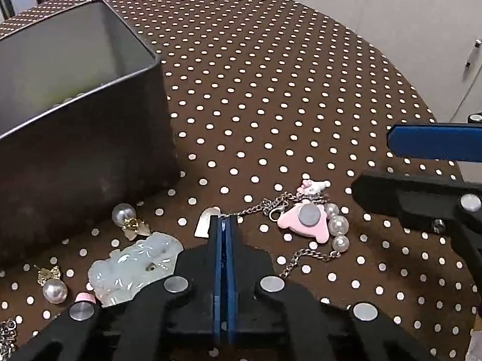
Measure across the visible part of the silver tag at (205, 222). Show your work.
Actual span: about 1.7 cm
Edge pixels: (198, 237), (215, 206)
Span in the image = sqrt((215 - 198)^2 + (237 - 206)^2) = 35 px
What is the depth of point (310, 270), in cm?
11.8
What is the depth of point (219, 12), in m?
0.275
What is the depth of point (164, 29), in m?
0.254
